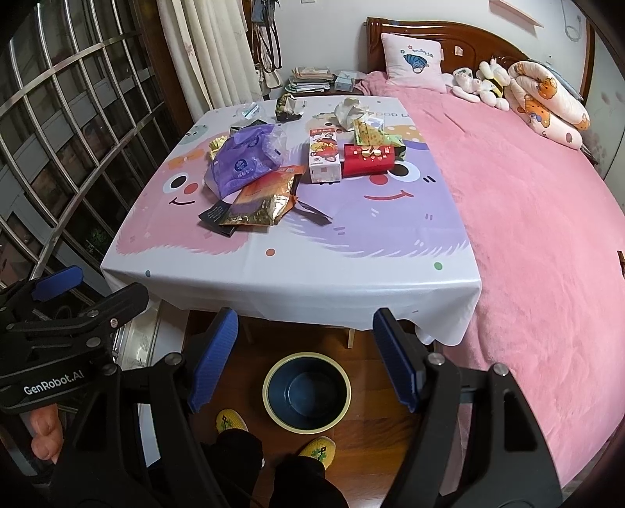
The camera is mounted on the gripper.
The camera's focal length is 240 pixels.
depth from camera for the spot at pixel [342, 412]
[inches]
Answer:
21.9 inches
Please identify which of the spot at pixel [249, 58] and the spot at pixel [253, 96] is nearest the camera.
Answer:
The spot at pixel [249, 58]
How far does the camera sit from the spot at pixel [422, 54]? [inches]
Answer:
38.3 inches
Which lies at a shorter distance from the camera: the spot at pixel [275, 442] or the spot at pixel [259, 182]?
Answer:
The spot at pixel [259, 182]
Quick one: depth of the spot at pixel [194, 154]? [inches]
Answer:
21.4 inches
